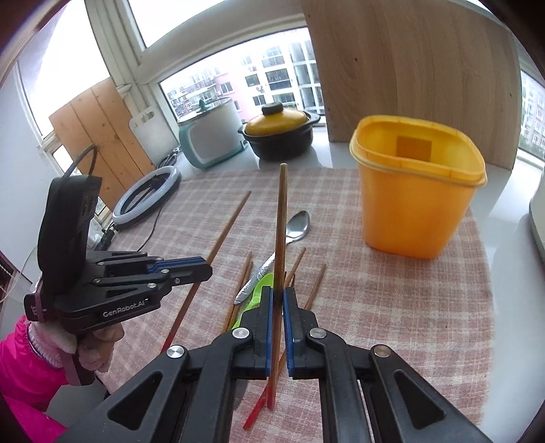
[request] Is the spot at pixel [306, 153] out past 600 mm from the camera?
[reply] No
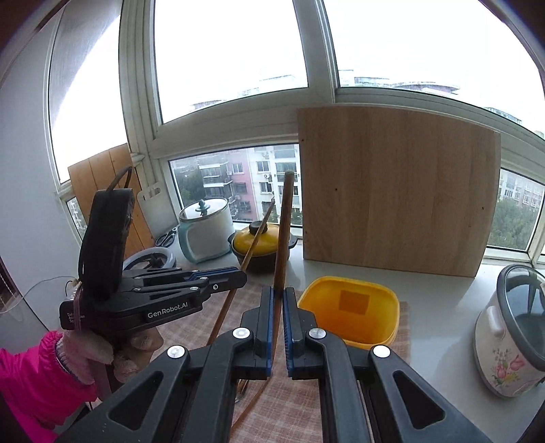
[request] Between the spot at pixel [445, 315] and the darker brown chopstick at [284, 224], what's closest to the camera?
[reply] darker brown chopstick at [284, 224]
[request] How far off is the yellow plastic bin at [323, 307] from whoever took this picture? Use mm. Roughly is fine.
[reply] 336
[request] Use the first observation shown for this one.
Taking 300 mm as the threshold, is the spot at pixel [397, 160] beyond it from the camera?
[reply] No
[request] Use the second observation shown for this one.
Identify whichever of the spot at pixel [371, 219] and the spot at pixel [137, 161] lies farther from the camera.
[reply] spot at pixel [137, 161]
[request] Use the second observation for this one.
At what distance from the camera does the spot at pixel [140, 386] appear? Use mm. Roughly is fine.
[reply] 44
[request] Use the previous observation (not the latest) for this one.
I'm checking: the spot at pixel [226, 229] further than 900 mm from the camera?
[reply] No
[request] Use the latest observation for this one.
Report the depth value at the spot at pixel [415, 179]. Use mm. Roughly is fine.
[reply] 395
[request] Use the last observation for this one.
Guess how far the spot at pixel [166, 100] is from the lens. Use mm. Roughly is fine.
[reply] 617
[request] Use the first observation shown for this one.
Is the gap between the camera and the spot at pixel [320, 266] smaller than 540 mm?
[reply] Yes
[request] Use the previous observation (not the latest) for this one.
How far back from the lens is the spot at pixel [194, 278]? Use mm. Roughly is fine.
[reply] 181
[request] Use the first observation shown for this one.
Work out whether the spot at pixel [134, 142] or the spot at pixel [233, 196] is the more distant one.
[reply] spot at pixel [134, 142]
